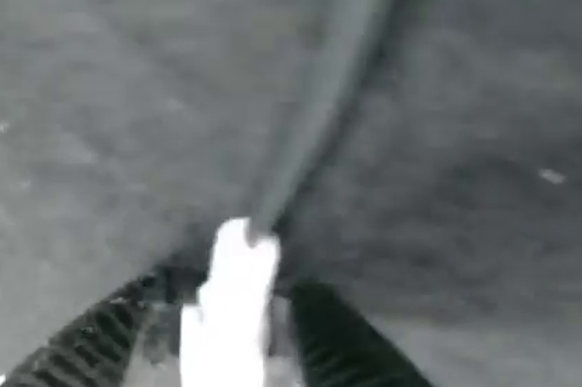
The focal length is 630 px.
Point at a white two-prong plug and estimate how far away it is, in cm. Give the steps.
Pixel: (230, 331)
Opposite edges: (181, 318), (267, 325)
Apparent size = √((267 - 181)² + (325 - 318)²) = 86 px
Real size ≈ 1.7 cm
Depth = focal length · real size / apparent size = 630 · 1.7 / 86 = 12.5 cm
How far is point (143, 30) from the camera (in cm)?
8.1
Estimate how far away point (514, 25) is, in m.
0.068
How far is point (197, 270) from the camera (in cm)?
12.4
